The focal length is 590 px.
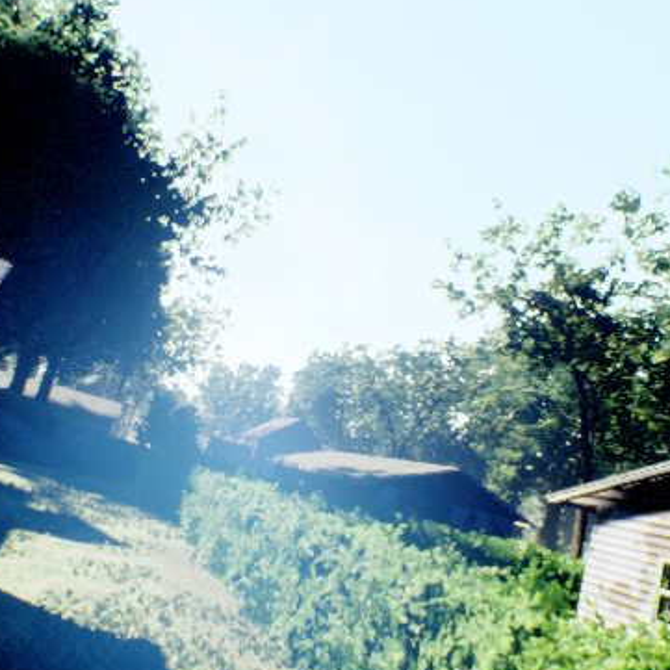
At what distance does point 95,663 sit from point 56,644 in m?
0.58

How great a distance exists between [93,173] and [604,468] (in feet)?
221

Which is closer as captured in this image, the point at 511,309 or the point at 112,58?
the point at 112,58

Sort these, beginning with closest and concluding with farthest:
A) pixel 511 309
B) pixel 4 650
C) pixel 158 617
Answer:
pixel 4 650 < pixel 158 617 < pixel 511 309

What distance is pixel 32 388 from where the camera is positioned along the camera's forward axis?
66.1m

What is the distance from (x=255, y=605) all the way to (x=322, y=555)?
7.61 feet

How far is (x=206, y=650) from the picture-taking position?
8.34m

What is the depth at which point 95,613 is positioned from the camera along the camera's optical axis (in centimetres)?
834

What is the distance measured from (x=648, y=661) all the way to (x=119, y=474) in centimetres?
3311

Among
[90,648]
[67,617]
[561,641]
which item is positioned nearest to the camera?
[561,641]

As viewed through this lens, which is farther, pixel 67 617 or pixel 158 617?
pixel 158 617

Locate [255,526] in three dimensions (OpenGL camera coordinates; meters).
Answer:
(-1.84, -4.32, -12.89)

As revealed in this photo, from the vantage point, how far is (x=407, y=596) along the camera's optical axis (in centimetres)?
718

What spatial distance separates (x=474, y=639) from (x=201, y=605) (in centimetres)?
663

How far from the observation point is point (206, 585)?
1255cm

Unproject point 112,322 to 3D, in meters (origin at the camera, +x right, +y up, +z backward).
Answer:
(-20.60, 1.09, -52.72)

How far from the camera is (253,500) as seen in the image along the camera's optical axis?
44.0 feet

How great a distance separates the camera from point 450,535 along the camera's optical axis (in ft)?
95.3

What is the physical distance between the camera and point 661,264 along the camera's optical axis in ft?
121

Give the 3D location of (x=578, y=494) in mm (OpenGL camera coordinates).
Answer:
(6660, -4529, -17113)

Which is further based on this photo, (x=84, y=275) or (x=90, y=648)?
(x=84, y=275)

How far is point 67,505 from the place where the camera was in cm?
1761

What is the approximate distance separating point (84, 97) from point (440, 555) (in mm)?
44740
